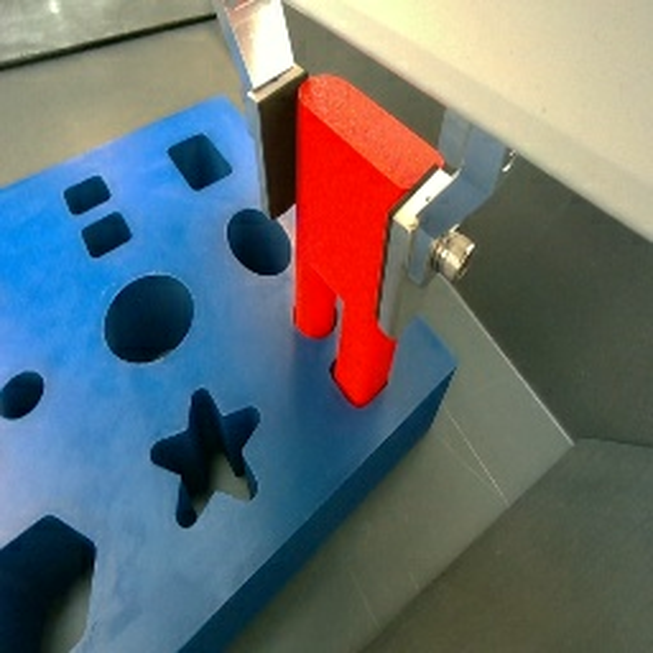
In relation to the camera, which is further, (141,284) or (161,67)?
(161,67)

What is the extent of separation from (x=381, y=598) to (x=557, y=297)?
0.518 ft

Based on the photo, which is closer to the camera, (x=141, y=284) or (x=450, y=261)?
(x=450, y=261)

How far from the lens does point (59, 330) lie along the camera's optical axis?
0.186 m

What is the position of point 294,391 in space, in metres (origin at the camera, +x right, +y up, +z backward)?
(-0.011, -0.022, -0.179)

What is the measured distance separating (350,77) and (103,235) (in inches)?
8.71

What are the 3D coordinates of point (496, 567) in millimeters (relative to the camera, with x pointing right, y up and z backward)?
(79, -81, -176)

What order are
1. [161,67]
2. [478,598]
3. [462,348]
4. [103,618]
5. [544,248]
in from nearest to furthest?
[103,618] → [478,598] → [544,248] → [462,348] → [161,67]

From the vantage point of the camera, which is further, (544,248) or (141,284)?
(544,248)

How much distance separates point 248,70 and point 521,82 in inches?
3.36

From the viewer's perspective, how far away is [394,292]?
119mm

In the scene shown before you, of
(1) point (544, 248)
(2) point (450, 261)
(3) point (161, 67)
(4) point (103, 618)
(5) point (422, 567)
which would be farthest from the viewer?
(3) point (161, 67)

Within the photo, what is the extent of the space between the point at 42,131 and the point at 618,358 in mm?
450

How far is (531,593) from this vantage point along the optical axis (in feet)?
0.519

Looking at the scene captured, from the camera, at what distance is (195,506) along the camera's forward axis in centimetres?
19.8

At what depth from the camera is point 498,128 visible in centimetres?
7.3

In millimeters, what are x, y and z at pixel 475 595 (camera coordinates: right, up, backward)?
(67, -86, -168)

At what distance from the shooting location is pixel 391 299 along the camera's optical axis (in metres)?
0.121

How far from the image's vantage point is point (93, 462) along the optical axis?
6.23 inches

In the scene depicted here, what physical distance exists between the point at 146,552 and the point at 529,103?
0.154 m

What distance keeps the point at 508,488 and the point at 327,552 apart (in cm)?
10.2

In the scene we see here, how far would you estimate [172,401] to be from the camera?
173 mm

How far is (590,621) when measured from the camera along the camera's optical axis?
14.0cm
